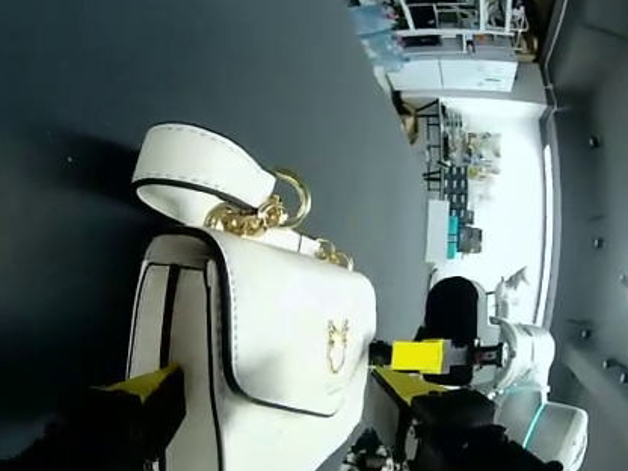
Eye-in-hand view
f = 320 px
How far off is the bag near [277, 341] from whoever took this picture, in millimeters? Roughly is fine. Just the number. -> 123
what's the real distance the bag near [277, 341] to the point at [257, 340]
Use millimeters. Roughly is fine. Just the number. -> 14
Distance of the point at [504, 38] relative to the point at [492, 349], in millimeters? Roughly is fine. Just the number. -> 5017
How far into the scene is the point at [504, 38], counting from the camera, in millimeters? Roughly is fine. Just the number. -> 3327
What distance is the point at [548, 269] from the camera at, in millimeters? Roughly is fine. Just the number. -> 4268
